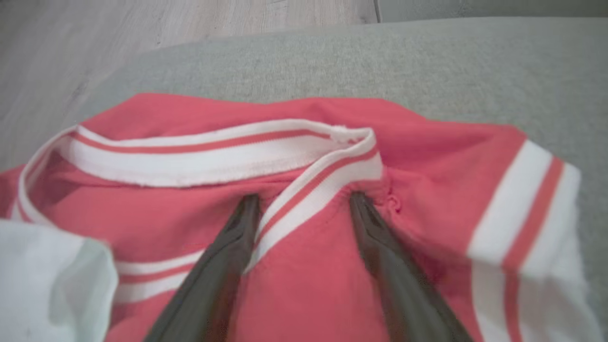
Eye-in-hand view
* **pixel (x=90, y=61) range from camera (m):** 0.76
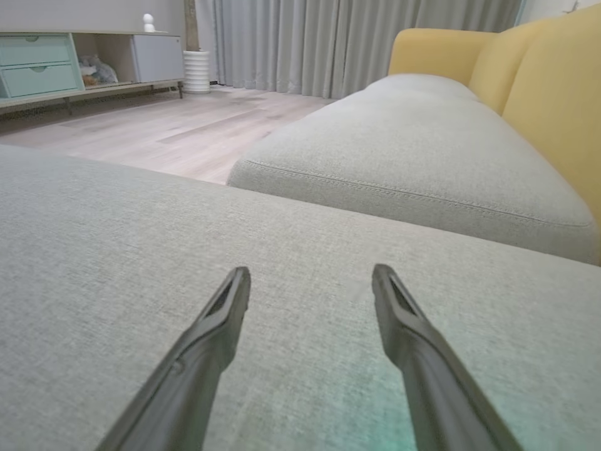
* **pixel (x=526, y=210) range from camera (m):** 0.39
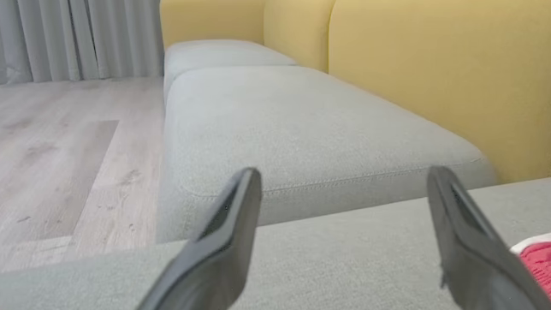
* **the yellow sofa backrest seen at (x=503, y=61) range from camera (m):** 0.73
